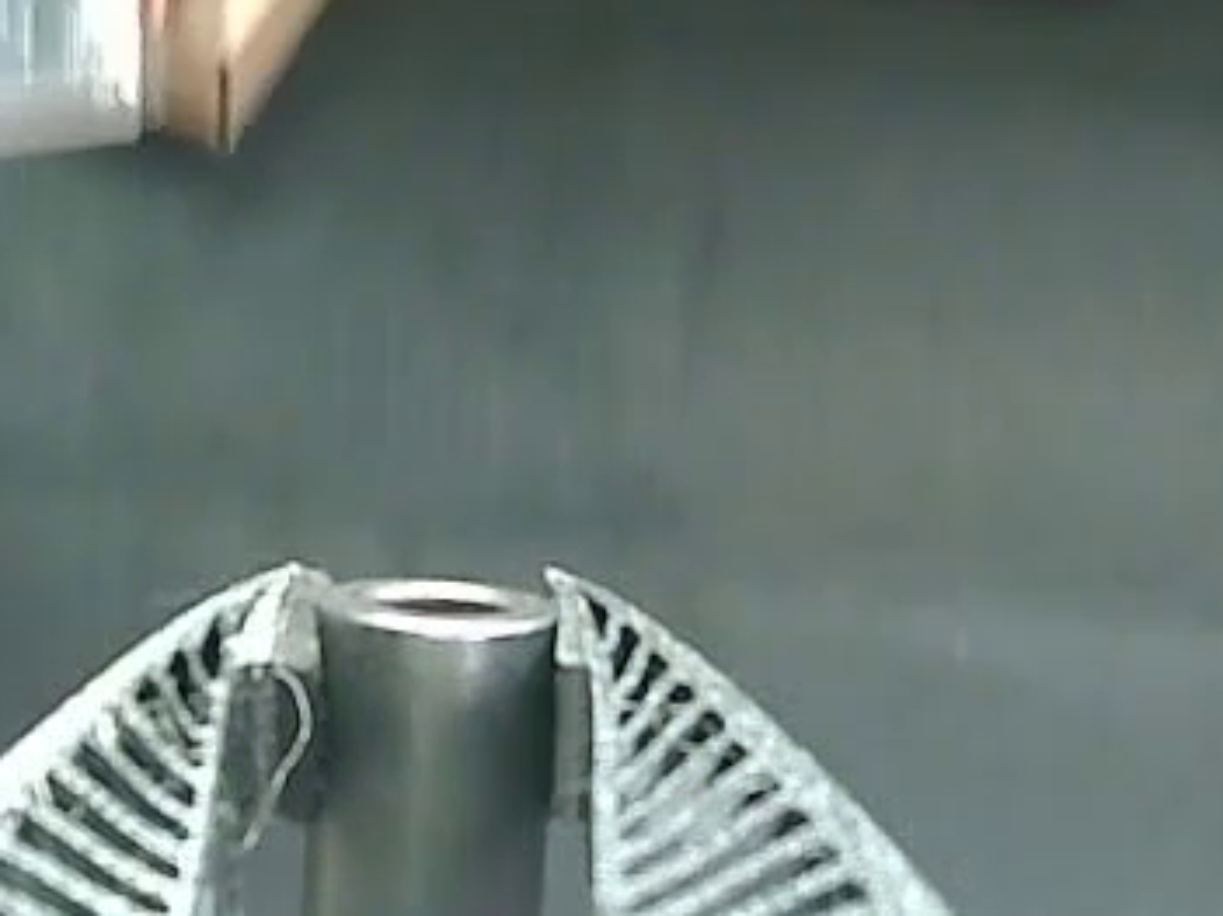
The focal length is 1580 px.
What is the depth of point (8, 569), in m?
0.343
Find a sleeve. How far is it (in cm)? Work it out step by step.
Pixel: (437, 862)
Edges: (309, 837), (546, 846)
Apparent size = √((546 − 309)² + (846 − 837)²) = 237 px
Physical size ≈ 1.9 cm
Distance from the camera = focal length × physical size / apparent size = 1580 × 1.9 / 237 = 12.7 cm
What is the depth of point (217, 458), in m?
0.360
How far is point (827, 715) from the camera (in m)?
0.355
